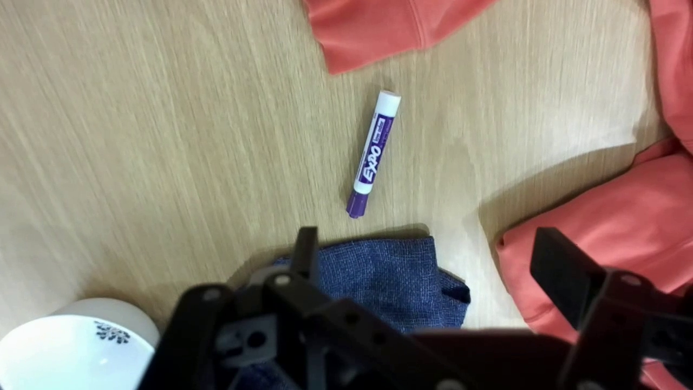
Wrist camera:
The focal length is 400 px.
lens-to-surface at (462, 252) distance (mm) = 416
nearer of the marker near (372, 156) and the surface at (560, 235) = surface at (560, 235)
the red cloth near (373, 33) camera distance (mm) = 302
